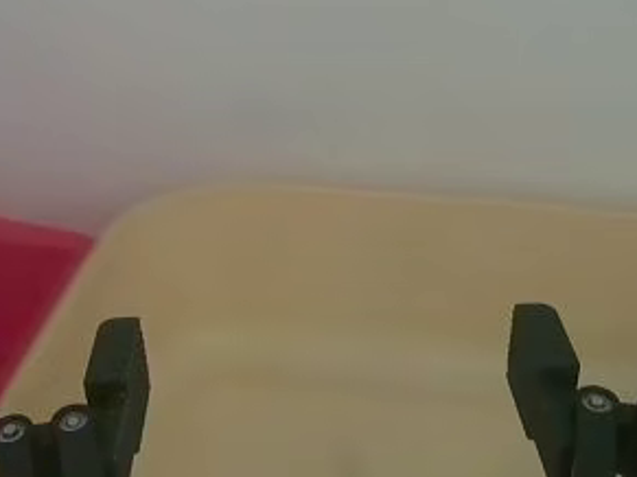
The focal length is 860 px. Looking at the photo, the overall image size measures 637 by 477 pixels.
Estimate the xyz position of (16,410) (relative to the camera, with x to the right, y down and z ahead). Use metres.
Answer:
(-0.088, 0.050, 0.252)

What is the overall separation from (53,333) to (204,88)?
12.7 centimetres

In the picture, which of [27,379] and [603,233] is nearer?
[27,379]

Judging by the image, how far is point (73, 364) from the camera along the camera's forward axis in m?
0.289

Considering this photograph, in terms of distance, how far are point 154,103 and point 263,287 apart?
3.57 inches

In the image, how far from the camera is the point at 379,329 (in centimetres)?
37.3

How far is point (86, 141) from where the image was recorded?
1.222 ft

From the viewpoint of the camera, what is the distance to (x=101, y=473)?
14.4 cm

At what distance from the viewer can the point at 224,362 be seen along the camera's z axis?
0.372 m

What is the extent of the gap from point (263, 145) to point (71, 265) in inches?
3.89

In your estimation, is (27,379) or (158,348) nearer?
(27,379)

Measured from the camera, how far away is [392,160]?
0.364m

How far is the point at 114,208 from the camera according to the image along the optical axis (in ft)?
1.282

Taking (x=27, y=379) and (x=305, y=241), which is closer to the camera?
(x=27, y=379)

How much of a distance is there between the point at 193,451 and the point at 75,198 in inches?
5.13

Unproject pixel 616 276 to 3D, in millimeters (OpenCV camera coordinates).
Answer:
(119, 15, 349)

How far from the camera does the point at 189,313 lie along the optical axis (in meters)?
0.368

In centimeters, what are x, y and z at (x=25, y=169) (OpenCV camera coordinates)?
(-13.3, -3.1, 38.4)

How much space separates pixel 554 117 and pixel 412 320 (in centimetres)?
10.3

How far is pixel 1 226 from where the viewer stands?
1.080ft

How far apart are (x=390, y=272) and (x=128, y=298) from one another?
107 mm
